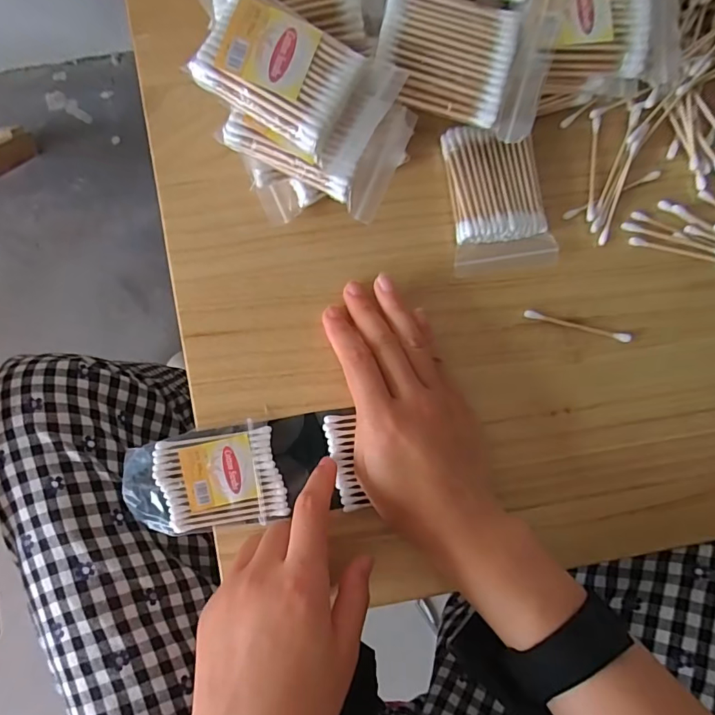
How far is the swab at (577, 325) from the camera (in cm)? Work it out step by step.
Edges: (522, 313), (632, 339)
True size ~ 7.4 cm
Apparent size = sqrt((632 - 522)**2 + (339 - 313)**2) = 113 px
Focal length ~ 480 px
Distance from the camera = focal length * true size / apparent size = 480 * 7.4 / 113 = 31.4 cm
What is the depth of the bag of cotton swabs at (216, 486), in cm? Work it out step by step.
Edges: (122, 494), (278, 469)
True size ~ 9.8 cm
Apparent size = sqrt((278 - 122)**2 + (494 - 469)**2) = 158 px
Distance from the camera = focal length * true size / apparent size = 480 * 9.8 / 158 = 29.8 cm
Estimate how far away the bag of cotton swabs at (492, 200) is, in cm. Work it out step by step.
Edges: (473, 127), (491, 271)
True size ~ 9.3 cm
Apparent size = sqrt((491 - 473)**2 + (271 - 127)**2) = 145 px
Distance from the camera = focal length * true size / apparent size = 480 * 9.3 / 145 = 30.8 cm
